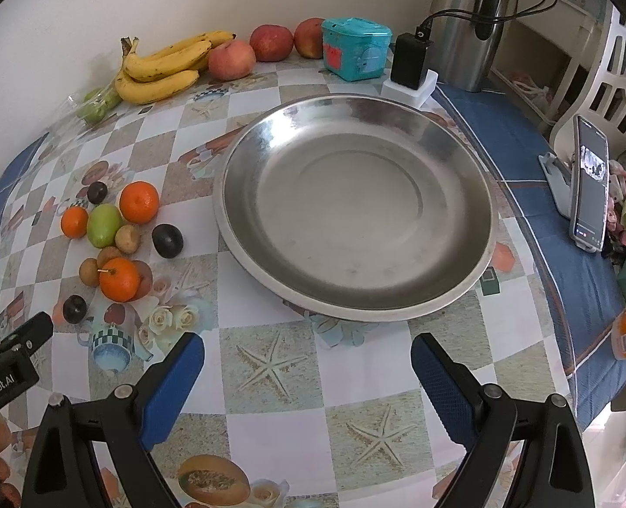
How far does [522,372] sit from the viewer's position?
0.151 metres

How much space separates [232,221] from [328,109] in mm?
163

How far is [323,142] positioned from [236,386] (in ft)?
0.757

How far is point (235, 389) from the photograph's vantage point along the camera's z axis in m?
0.156

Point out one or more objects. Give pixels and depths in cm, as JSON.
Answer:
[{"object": "teal box", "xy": [355, 48], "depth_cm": 26.8}, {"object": "empty steel plate", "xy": [356, 206], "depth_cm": 22.0}, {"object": "mango", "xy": [103, 225], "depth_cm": 18.1}]

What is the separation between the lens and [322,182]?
23.2 cm

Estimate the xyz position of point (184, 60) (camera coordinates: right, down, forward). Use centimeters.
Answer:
(-19.1, -29.5, 29.1)

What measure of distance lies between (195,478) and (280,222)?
20.8 cm

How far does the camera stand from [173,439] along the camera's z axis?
0.136m

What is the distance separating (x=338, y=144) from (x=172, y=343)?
0.233m

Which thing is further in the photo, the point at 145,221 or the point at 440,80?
the point at 440,80

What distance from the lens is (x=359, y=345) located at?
17.0 centimetres

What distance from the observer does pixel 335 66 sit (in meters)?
0.312

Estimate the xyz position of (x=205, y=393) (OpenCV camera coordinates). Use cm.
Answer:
(-7.3, 9.5, 15.4)

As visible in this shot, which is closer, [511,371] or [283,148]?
[511,371]

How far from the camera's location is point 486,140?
0.887ft

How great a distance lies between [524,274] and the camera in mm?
188

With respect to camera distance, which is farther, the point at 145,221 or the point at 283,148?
the point at 283,148
